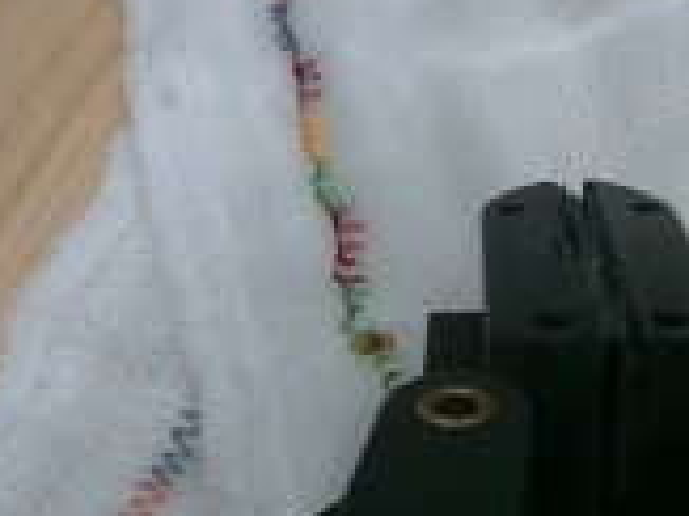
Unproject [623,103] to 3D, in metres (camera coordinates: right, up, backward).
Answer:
(0.043, 0.024, -0.137)

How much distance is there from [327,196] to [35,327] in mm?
47

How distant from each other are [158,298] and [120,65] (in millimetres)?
53

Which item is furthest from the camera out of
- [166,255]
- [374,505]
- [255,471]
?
[166,255]

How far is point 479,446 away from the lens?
0.07 m

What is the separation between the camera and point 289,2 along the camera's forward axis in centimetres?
16.3

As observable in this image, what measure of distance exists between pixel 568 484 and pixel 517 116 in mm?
71

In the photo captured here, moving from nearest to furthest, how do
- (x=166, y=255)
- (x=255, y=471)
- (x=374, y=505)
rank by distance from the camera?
(x=374, y=505) → (x=255, y=471) → (x=166, y=255)

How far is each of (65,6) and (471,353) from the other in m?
0.12

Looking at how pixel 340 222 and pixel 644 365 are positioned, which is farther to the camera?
pixel 340 222

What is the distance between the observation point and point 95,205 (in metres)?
0.16

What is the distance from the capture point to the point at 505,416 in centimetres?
7.4

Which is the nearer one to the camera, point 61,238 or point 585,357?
point 585,357

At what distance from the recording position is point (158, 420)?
0.13 m

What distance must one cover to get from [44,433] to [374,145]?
0.06 meters

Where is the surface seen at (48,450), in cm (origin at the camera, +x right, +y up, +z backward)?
(-3.7, -2.5, -12.6)

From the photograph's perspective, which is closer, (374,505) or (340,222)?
(374,505)

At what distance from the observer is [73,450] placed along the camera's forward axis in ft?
0.41

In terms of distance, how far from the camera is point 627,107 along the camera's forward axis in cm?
13.6

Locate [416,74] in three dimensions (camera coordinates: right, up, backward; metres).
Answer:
(0.012, 0.029, -0.147)

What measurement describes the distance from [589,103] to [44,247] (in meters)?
0.09

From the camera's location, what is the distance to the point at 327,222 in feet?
0.45

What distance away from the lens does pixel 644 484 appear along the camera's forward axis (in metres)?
0.08
